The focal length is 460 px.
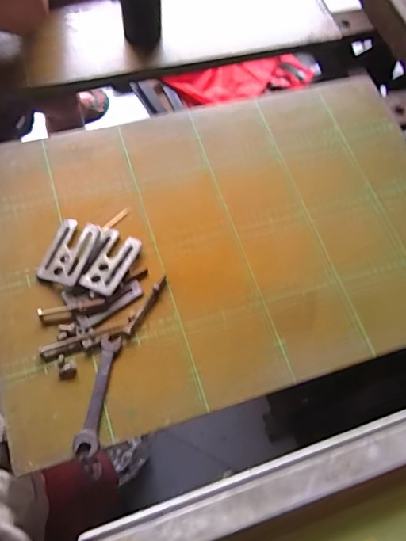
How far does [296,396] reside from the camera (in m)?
1.010

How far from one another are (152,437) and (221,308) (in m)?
0.607

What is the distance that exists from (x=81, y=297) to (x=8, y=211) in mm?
152

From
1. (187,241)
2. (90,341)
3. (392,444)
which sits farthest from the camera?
(187,241)

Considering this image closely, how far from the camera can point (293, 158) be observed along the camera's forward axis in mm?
630

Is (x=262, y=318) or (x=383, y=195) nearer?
(x=262, y=318)

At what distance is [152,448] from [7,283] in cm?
63.4

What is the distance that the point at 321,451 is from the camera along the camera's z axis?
0.452 metres

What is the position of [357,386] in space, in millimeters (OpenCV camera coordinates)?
(316, 237, 950)

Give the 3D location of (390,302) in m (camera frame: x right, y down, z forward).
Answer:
(0.230, 0.039, 0.567)

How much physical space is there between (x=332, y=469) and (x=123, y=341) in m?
0.248

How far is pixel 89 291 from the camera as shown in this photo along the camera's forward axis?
525mm

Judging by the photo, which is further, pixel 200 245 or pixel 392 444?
pixel 200 245

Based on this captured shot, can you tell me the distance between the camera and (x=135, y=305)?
1.726 ft

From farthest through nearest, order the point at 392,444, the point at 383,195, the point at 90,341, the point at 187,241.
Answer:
the point at 383,195
the point at 187,241
the point at 90,341
the point at 392,444

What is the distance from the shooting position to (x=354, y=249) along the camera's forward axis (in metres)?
0.592

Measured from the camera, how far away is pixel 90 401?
48.5 centimetres

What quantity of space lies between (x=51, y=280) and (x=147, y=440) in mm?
625

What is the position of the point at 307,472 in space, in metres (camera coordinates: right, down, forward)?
(0.099, 0.191, 0.442)

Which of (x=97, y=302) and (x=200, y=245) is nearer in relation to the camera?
(x=97, y=302)

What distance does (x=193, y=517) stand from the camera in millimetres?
428

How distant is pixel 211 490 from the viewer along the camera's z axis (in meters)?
0.440

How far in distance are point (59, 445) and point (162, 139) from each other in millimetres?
395
